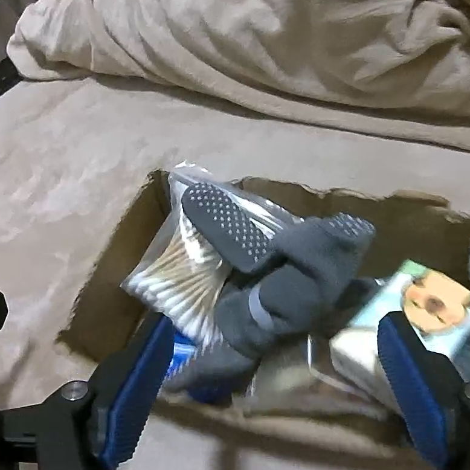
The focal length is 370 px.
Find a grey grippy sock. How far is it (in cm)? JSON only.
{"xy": [319, 255], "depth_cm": 15.0}
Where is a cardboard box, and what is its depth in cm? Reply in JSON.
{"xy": [420, 228], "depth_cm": 19.5}
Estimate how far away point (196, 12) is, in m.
0.36
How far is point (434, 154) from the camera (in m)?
0.32
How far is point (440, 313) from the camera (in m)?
0.15
